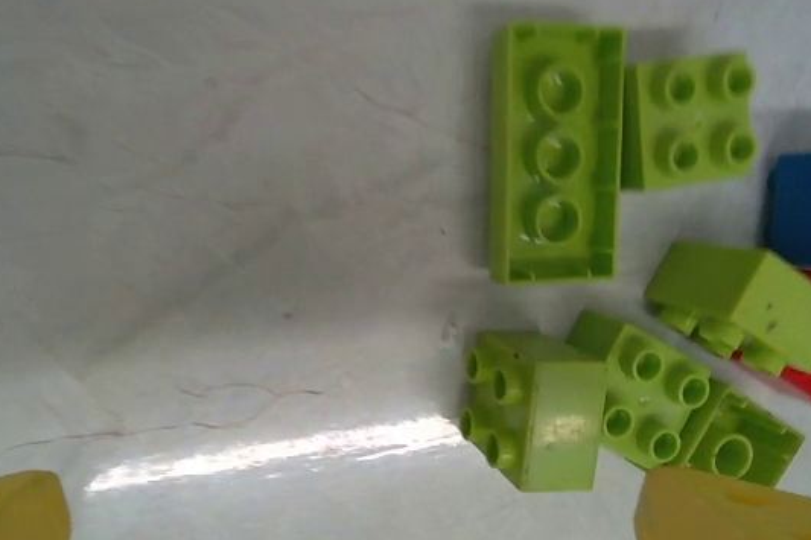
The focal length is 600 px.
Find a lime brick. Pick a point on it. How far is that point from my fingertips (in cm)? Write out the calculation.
Where the fingertips would meet: at (350, 501), depth ≈ 9.3 cm
Lime brick: at (556, 114), depth ≈ 14.7 cm
Forward = object depth − fingertip depth = 14.7 − 9.3 = 5.4 cm
Right of the fingertips ≈ 5.1 cm
Down from the fingertips ≈ -7.5 cm
Distance = √(forward² + right² + down²) = √(5.4² + 5.1² + (-7.5)²) = 10.6 cm
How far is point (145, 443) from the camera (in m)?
0.150
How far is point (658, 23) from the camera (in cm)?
16.3
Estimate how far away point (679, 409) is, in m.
0.159
